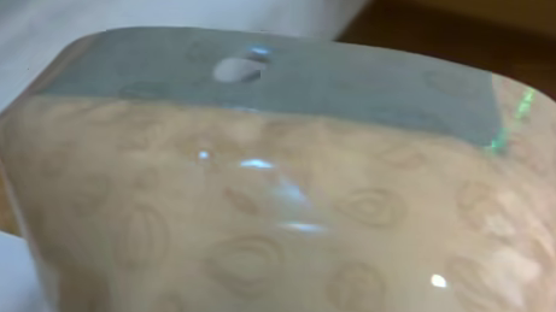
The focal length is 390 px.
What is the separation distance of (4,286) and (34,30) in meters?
0.275

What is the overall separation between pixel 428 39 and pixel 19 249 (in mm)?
783

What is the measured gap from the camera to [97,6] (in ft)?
1.211

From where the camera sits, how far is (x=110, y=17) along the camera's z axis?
385 millimetres

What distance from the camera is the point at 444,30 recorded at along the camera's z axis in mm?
811

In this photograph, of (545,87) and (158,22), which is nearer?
(158,22)

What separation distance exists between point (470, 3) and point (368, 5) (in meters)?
0.213

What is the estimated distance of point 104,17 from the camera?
14.92 inches

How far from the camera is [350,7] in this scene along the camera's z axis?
32.57 inches

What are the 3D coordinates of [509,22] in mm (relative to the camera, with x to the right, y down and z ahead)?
(469, -272, 792)

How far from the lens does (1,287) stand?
41.1cm

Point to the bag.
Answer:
[297, 241]

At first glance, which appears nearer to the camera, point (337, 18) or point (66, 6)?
point (66, 6)

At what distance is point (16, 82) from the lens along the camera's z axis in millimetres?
337

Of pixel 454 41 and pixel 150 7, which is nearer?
pixel 150 7

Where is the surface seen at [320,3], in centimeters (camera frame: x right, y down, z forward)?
(7.8, -28.3, 71.1)

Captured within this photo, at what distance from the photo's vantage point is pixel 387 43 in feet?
2.659

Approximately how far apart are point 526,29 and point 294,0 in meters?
0.488
